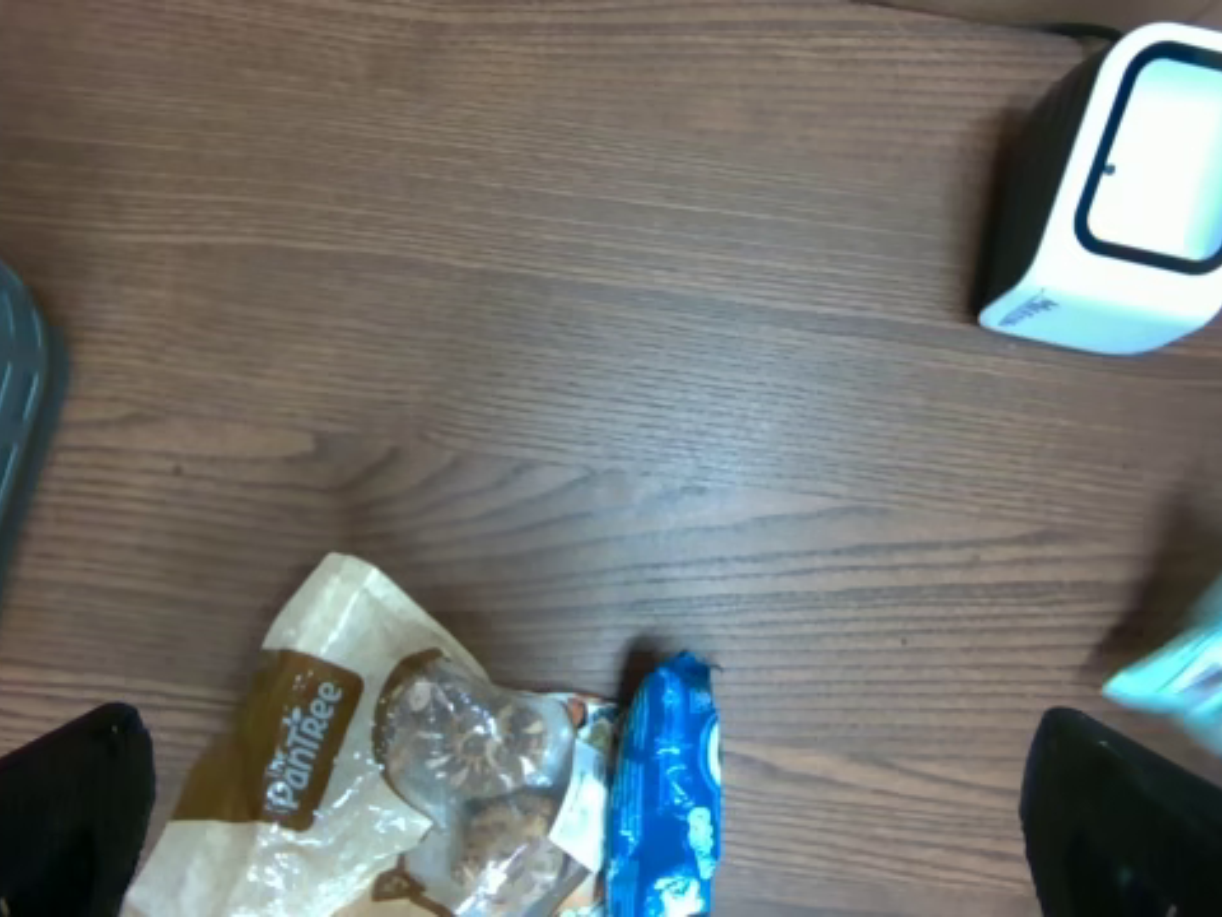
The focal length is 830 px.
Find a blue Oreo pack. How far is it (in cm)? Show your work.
Position in the image: (665, 780)
Edges: (612, 785), (719, 785)
Span in pixels = 719 - 612 = 107 px
Physical span: about 4.6 cm
Distance from the camera = focal length * physical span / span in pixels = 830 * 4.6 / 107 = 35.7 cm
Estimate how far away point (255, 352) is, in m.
0.394
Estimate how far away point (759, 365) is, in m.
0.406
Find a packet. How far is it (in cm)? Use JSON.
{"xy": [395, 798], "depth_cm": 34.8}
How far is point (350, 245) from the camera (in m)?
0.399
